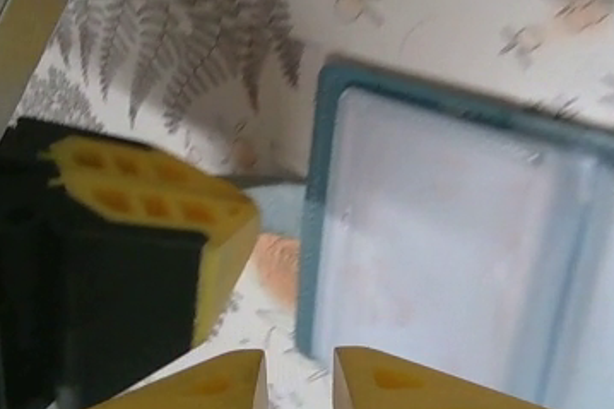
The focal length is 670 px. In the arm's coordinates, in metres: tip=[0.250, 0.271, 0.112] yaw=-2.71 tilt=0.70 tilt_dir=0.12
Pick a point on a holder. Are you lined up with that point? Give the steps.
Holder: at (510, 260)
Spot straight below the gripper: (528, 197)
Error right in the image ≈ -0.004 m
Error up in the image ≈ -0.018 m
Image right, in the arm's axes = (cos(yaw), sin(yaw)) = (cos(-2.71), sin(-2.71)) = (-0.908, -0.418)
Image up, in the arm's axes = (-sin(yaw), cos(yaw)) = (0.418, -0.908)
Move = error right × image right + error up × image up = -0.004 × (-0.908, -0.418) + (-0.018) × (0.418, -0.908) = (-0.004, 0.018) m
New position = tip + move = (0.250, 0.271) + (-0.004, 0.018) = (0.246, 0.289) m
Length of the move = √((-0.004)² + 0.018²) = 0.018 m
Lined up (within 0.02 m)? 0.018 < 0.02, so yes
